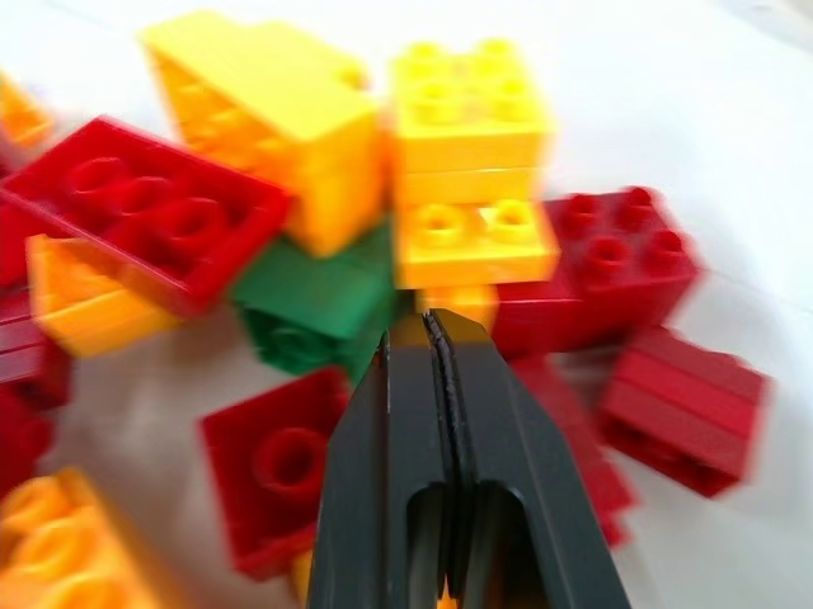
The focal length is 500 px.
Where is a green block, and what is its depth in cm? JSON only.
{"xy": [314, 314], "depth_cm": 10.3}
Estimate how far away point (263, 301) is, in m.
0.105
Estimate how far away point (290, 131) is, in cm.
9.2
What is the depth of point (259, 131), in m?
0.098
